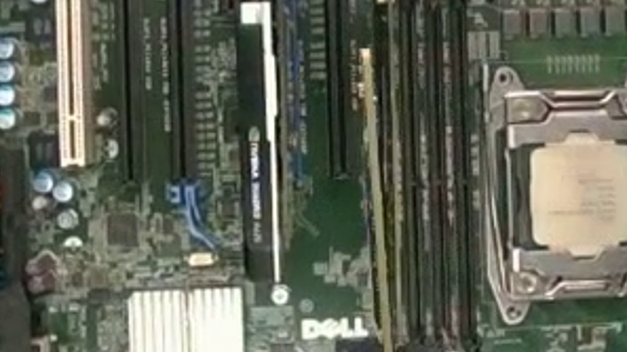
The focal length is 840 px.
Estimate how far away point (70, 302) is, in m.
0.328
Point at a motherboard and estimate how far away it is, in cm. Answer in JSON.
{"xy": [400, 89], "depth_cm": 33.4}
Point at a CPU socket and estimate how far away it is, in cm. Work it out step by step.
Location: (579, 205)
Opposite edges: (579, 90), (582, 299)
Size in the image = sqrt((582 - 579)^2 + (299 - 90)^2) = 209 px
Physical size: about 8.4 cm
Depth = focal length * physical size / size in the image = 840 * 8.4 / 209 = 33.8 cm
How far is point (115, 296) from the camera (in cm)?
32.9
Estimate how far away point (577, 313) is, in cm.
33.7
